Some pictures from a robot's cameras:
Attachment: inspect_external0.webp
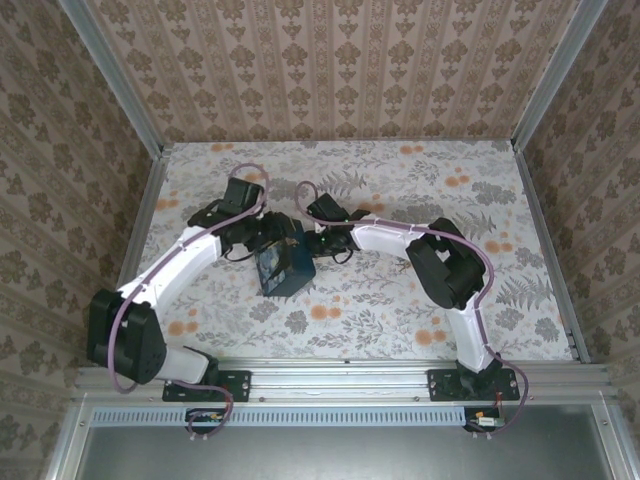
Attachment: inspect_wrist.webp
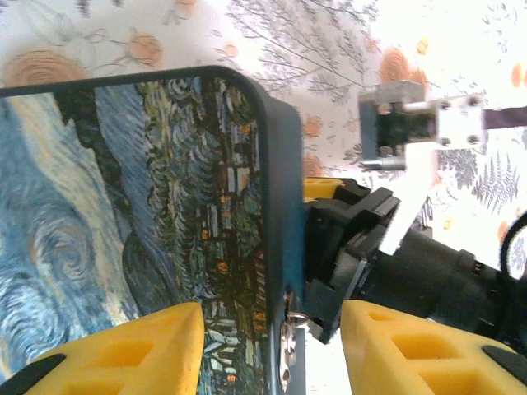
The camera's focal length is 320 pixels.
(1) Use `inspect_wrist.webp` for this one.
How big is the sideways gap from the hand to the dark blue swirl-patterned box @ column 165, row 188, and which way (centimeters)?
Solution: 3.5 to the left
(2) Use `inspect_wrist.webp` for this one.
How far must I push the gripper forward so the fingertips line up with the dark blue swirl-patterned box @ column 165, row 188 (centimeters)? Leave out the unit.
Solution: 2.7
